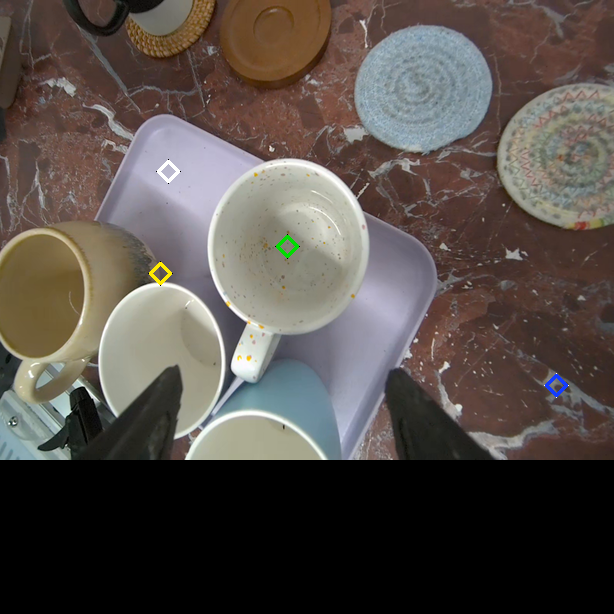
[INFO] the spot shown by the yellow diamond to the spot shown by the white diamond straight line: 9.7 centimetres
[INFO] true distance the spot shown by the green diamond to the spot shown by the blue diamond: 22.3 centimetres
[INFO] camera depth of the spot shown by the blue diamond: 21.4 centimetres
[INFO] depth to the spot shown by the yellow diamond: 24.5 centimetres
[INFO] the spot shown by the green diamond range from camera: 22.9 centimetres
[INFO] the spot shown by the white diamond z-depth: 25.3 centimetres
